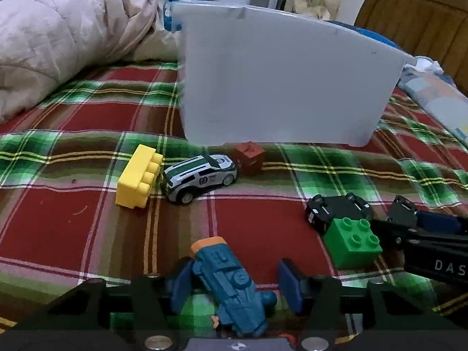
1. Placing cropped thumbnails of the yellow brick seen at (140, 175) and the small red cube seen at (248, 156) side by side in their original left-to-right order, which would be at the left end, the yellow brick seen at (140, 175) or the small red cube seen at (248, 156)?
the yellow brick
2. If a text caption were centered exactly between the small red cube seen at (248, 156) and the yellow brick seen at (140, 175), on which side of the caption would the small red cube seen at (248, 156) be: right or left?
right
